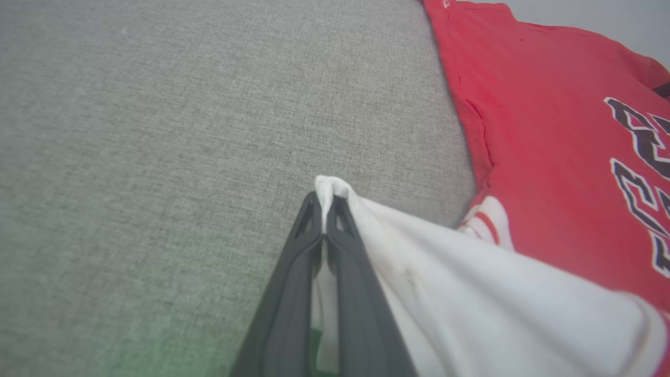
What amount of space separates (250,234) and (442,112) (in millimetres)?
118

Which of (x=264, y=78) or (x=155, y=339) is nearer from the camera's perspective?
(x=155, y=339)

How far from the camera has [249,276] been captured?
88mm

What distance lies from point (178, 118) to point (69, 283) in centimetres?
7.4

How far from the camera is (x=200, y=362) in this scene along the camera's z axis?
0.250ft

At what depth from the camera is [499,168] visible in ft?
0.399

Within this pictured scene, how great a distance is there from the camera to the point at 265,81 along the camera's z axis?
0.135 metres

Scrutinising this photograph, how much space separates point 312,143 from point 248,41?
0.085 meters

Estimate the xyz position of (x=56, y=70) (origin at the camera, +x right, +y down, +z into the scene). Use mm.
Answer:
(-140, -56, 122)

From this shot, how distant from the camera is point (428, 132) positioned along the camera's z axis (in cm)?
13.2

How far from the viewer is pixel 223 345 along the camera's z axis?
0.079m

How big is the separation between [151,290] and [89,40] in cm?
14.9

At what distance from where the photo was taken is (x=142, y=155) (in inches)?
4.10

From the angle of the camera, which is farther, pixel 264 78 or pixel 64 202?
pixel 264 78

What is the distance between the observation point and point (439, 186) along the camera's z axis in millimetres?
115

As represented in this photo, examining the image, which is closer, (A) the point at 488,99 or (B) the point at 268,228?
(B) the point at 268,228

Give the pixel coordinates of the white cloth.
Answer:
(471, 278)

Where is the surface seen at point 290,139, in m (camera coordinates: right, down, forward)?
(-0.019, -0.019, 0.118)
